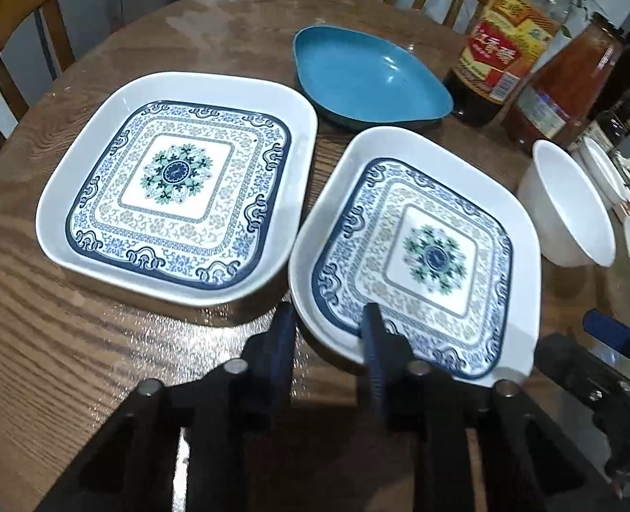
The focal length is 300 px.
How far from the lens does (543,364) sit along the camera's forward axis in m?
0.09

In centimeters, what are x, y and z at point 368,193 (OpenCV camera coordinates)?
(3.1, -3.7, 16.7)

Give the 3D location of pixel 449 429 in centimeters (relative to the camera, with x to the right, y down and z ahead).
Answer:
(3.1, 4.2, 5.5)

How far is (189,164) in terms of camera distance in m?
0.15

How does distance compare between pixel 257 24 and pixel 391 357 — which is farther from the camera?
pixel 257 24

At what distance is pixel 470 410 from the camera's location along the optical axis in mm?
65

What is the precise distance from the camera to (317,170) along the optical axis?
0.574 ft

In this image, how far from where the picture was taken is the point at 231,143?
16.2cm

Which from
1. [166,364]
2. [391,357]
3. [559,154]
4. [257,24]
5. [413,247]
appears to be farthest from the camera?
[257,24]

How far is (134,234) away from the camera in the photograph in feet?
0.43

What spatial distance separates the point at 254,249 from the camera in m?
0.14

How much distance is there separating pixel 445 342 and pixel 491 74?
21.8 centimetres

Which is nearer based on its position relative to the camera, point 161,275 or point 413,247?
point 161,275

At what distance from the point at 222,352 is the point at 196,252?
4.8cm

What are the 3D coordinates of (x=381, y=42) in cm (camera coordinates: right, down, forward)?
(6.3, -20.8, 22.6)

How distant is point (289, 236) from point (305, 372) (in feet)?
0.21

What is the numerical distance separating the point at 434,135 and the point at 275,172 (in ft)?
0.48

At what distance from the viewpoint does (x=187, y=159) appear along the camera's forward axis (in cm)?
15.3

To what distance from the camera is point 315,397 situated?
0.12m

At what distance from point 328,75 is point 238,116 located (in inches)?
3.61

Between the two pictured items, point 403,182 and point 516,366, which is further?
point 403,182

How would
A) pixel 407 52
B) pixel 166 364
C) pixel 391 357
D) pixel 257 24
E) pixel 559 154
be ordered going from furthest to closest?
1. pixel 257 24
2. pixel 407 52
3. pixel 559 154
4. pixel 166 364
5. pixel 391 357

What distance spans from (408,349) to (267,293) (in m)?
0.07
